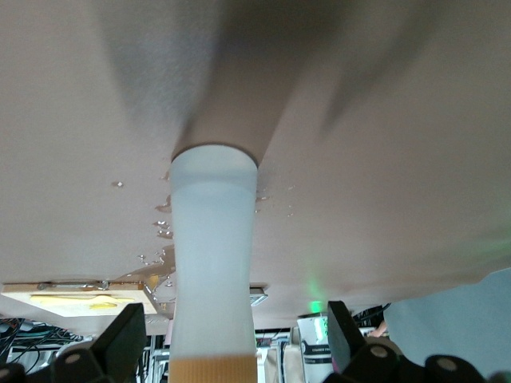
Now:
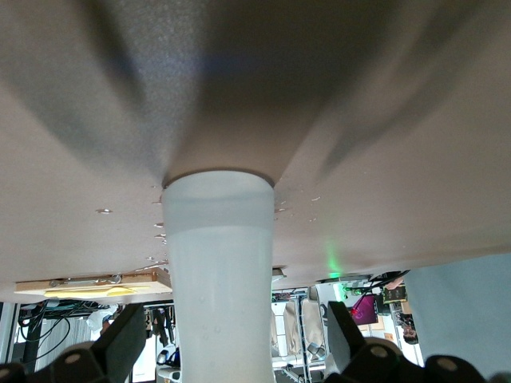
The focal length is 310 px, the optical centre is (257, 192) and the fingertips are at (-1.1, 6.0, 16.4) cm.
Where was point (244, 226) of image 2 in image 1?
[236, 187]
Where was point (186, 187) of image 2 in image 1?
[191, 159]
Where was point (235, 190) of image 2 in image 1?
[229, 166]
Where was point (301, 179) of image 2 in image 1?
[280, 160]
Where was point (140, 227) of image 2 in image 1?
[143, 210]
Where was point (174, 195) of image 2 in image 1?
[181, 163]
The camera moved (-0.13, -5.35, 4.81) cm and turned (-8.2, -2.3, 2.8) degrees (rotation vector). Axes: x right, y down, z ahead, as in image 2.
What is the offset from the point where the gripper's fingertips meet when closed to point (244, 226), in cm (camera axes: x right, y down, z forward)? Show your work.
Same point in image 1: (236, 187)
Lens distortion: small
Corrected for the turn = (236, 187) rotated by (8.2, 2.3, -2.8) degrees = (247, 143)
Parallax in y = 143 - 226 = -83 px
Pixels from centre = 143 - 192 = -49 px
Depth = (focal length * move down - pixels from centre * move ahead) / parallax = (310 * (-5.35) - (-49) * 4.81) / (-83) = (-1658.5 - (-235.69)) / (-83) = -1422.81 / (-83) = 17.1 cm
Right of the camera = (x - centre x) * depth / focal length = (244 - 257) * 17.1 / 310 = -0.7 cm
Down from the camera = (y - centre y) * depth / focal length = (226 - 192) * 17.1 / 310 = 1.9 cm
Offset = (right, down, depth) - fingertips = (-0.7, 1.9, 17.1) - (-1.1, 6.0, 16.4) = (0.4, -4.1, 0.7) cm
Between the fingers? no
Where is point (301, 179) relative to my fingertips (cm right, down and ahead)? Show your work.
Same point in image 1: (280, 160)
Lens distortion: small
Corrected for the turn = (280, 160) rotated by (8.2, 2.3, -2.8) degrees = (291, 113)
Parallax in y = 113 - 179 = -66 px
Pixels from centre = 113 - 192 = -79 px
Depth = (focal length * move down - pixels from centre * move ahead) / parallax = (310 * (-5.35) - (-79) * 4.81) / (-66) = (-1658.5 - (-379.99)) / (-66) = -1278.51 / (-66) = 19.4 cm
Right of the camera = (x - centre x) * depth / focal length = (301 - 257) * 19.4 / 310 = 2.8 cm
Down from the camera = (y - centre y) * depth / focal length = (179 - 192) * 19.4 / 310 = -0.8 cm
Offset = (right, down, depth) - fingertips = (2.8, -0.8, 19.4) - (-1.1, 6.0, 16.4) = (3.9, -6.8, 3.0) cm
Between the fingers? no
